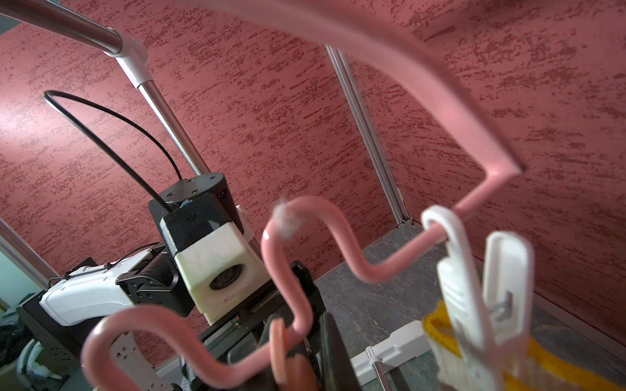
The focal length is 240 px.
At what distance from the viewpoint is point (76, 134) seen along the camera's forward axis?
0.595 m

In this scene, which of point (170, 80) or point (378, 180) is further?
point (378, 180)

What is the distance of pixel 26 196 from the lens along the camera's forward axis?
1.976ft

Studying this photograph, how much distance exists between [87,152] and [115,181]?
0.313 feet

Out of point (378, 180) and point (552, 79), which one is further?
point (378, 180)

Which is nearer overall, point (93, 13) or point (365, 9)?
point (365, 9)

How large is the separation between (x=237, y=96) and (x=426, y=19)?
1.598ft

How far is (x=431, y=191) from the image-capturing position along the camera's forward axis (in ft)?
2.078

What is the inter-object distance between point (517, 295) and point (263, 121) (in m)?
0.692

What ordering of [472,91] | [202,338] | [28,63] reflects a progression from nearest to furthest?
[202,338]
[472,91]
[28,63]

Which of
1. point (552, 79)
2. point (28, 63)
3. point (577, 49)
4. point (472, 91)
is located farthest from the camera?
point (28, 63)

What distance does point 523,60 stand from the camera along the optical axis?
0.288 metres

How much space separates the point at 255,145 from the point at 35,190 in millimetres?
601

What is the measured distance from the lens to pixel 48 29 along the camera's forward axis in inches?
7.05

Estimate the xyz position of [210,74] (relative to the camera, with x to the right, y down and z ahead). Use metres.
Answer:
(-0.282, -0.309, 0.634)

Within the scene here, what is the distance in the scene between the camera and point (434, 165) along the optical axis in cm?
56.1

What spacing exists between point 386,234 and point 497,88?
625 millimetres

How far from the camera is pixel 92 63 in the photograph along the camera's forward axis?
22.37 inches

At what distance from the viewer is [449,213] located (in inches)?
2.86

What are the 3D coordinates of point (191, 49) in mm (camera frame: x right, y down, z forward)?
(-323, -360, 611)

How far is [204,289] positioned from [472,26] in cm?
41.7

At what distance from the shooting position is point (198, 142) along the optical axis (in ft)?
2.196

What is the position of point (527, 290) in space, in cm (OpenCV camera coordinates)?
(7.1, 3.0, 8.2)
